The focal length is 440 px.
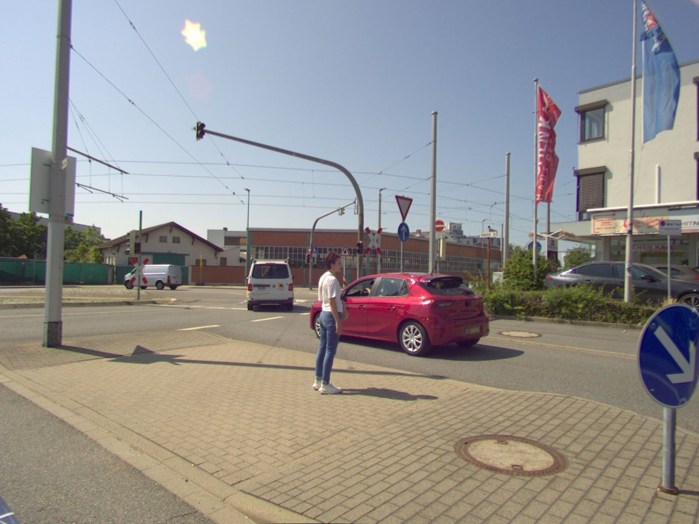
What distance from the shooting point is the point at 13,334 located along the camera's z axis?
10.6 meters

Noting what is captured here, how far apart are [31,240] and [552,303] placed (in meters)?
77.3

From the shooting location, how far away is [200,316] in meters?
16.0

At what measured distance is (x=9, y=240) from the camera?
58490 mm

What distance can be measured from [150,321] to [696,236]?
2380 cm

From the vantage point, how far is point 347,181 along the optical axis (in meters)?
20.0

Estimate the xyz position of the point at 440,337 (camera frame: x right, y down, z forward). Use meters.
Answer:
(1.46, 1.19, 7.20)

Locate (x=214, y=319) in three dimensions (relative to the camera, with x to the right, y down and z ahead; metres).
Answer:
(-4.78, 1.99, 15.09)

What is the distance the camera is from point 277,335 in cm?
1122

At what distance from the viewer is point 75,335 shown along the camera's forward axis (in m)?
10.8

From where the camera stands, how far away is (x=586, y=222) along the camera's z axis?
24623 mm

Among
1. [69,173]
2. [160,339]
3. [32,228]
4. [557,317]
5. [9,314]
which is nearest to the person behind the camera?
[69,173]

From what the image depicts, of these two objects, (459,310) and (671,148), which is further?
(671,148)

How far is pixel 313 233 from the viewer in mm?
43717

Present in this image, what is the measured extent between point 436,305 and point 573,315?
232 inches

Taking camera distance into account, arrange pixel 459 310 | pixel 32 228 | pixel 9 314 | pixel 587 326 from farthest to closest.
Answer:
pixel 32 228
pixel 9 314
pixel 587 326
pixel 459 310

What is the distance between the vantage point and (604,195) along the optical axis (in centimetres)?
2664

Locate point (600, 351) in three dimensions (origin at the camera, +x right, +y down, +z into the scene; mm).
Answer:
(4693, 1637, 8583)

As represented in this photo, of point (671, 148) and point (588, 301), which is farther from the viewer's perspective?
point (671, 148)

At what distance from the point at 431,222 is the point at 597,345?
10.5 m

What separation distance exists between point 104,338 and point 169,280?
2363cm

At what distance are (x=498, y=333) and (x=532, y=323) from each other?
16.6 feet
